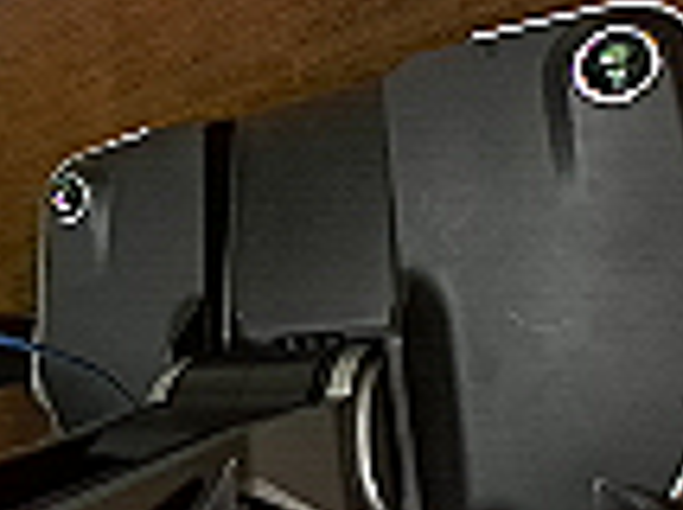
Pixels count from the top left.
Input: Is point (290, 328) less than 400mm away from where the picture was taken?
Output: Nope.
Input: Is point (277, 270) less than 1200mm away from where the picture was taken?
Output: Yep.
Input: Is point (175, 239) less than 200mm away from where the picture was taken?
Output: Nope.
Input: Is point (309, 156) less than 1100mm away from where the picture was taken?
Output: Yep.
